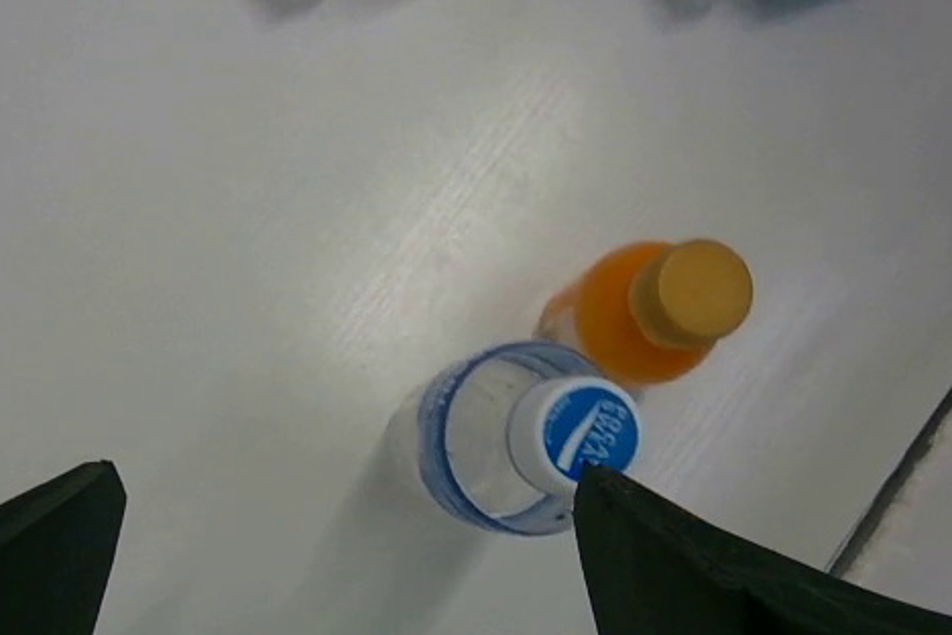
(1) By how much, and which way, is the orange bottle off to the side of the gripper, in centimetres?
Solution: right by 11.3 cm
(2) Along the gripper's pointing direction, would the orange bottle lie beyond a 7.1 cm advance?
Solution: yes
